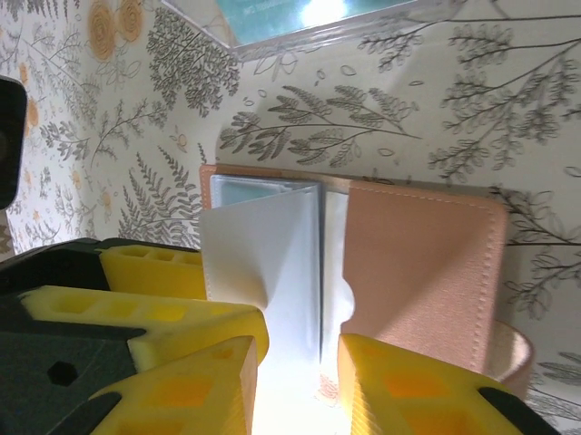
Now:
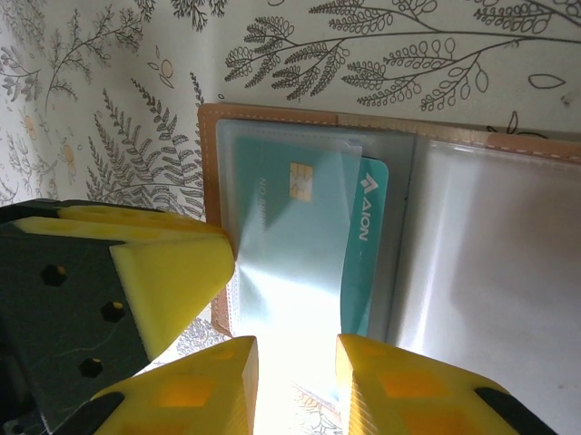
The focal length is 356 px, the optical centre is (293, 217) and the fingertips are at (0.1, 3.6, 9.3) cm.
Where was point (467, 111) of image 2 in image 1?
[353, 168]
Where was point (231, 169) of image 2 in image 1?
[221, 207]
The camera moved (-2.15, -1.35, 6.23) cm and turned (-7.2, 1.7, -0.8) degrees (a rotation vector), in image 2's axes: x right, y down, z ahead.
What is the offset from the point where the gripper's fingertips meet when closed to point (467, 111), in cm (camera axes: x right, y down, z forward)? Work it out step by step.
Same point in image 1: (353, 168)
Lens distortion: small
With the camera's turn undone = (353, 168) rotated by (7.2, -1.7, 0.8) degrees = (345, 123)
Parallax in x = 345 - 467 = -122 px
Pixels from centre = 345 - 293 = 52 px
Depth = (focal length * move right - pixels from centre * move ahead) / parallax = (356 * (-2.15) - 52 * 6.23) / (-122) = (-765.4 - 323.96) / (-122) = -1089.36 / (-122) = 8.9 cm
Right of the camera = (x - centre x) * depth / focal length = (467 - 293) * 8.9 / 356 = 4.4 cm
Down from the camera = (y - centre y) * depth / focal length = (111 - 217) * 8.9 / 356 = -2.7 cm
Offset = (right, down, depth) - fingertips = (4.4, -2.7, 8.9) - (0.1, 3.6, 9.3) = (4.3, -6.3, -0.4) cm
If I closed now, would that point be between the fingertips? no
